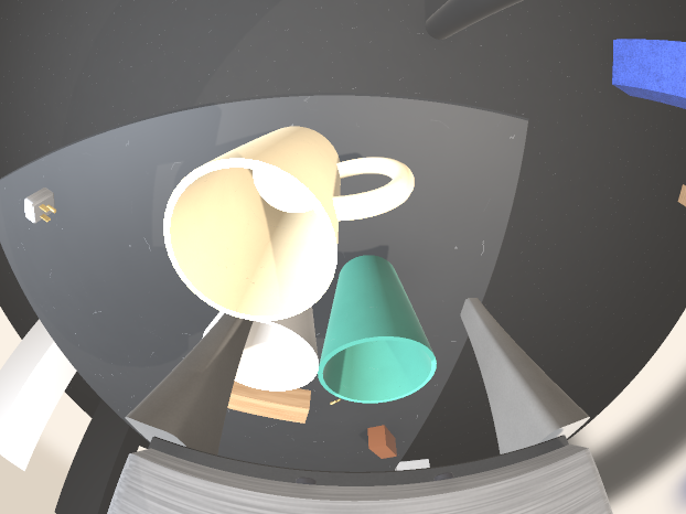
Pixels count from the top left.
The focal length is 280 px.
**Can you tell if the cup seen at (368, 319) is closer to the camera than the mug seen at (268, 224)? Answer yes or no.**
yes

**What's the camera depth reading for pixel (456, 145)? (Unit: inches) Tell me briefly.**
Somewhere near 6.9 inches.

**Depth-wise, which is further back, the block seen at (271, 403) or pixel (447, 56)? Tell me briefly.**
Pixel (447, 56) is the farther one.

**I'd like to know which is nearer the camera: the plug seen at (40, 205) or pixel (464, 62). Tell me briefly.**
The nearer one is the plug seen at (40, 205).

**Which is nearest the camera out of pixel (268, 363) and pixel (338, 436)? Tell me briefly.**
The closer one is pixel (268, 363).

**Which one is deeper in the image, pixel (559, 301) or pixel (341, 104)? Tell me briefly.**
Looks like pixel (559, 301).

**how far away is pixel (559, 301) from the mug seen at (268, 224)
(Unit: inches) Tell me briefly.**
Best guess: 67.3 inches.

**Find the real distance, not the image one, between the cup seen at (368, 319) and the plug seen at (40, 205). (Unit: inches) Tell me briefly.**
Estimated: 13.9 inches.

